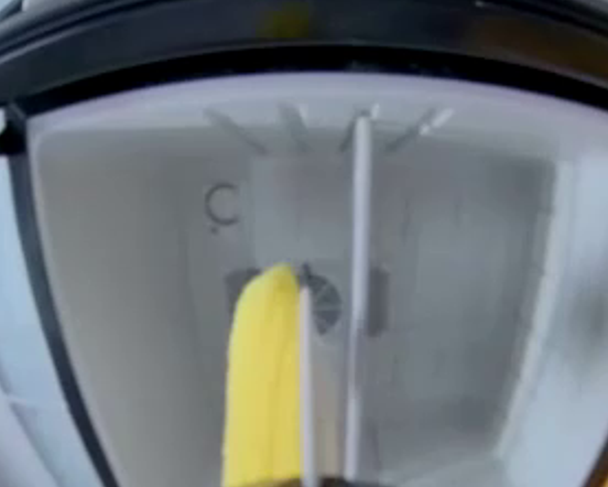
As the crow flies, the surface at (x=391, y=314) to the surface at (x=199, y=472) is 30.0 centimeters.
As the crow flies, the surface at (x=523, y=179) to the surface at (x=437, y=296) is 16.6 centimeters.
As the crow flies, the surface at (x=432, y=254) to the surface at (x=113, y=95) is 33.6 centimeters.
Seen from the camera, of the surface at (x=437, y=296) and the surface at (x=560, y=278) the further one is the surface at (x=437, y=296).
